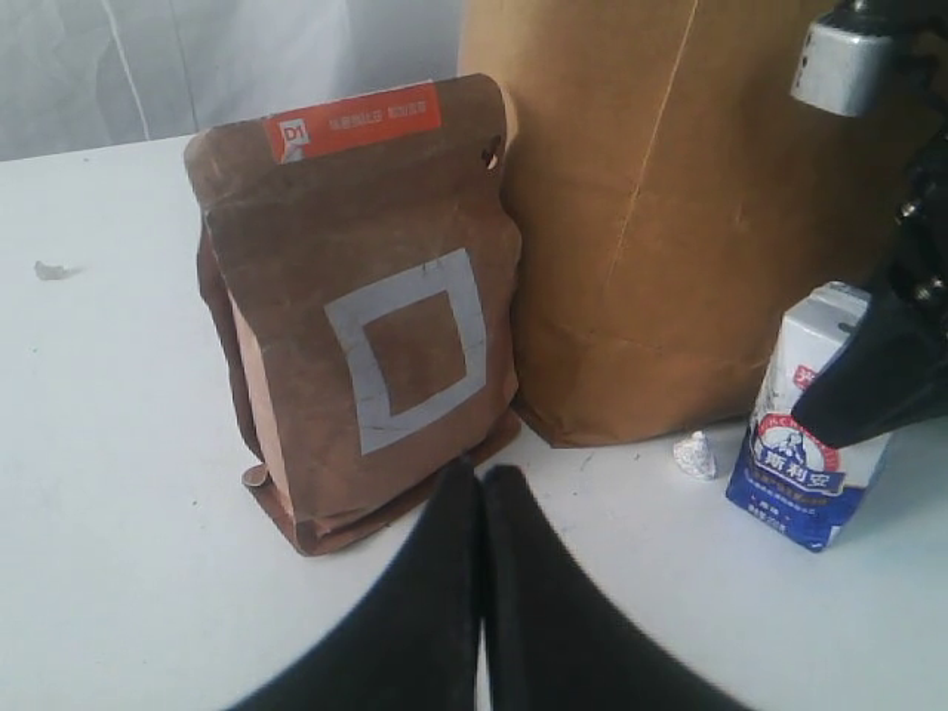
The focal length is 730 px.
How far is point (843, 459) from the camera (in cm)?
27.4
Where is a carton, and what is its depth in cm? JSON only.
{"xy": [805, 488], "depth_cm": 28.5}
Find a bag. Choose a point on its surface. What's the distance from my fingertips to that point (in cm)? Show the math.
Where the fingertips would meet: at (481, 516), depth ≈ 12.0 cm
Bag: at (360, 248), depth ≈ 24.8 cm
Forward = object depth - fingertip depth = 24.8 - 12.0 = 12.8 cm
Right of the fingertips ≈ -3.9 cm
Down from the fingertips ≈ -5.7 cm
Straight-line distance = √(forward² + right² + down²) = √(12.8² + (-3.9)² + (-5.7)²) = 14.5 cm
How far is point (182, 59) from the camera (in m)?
0.673
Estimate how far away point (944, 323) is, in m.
0.214
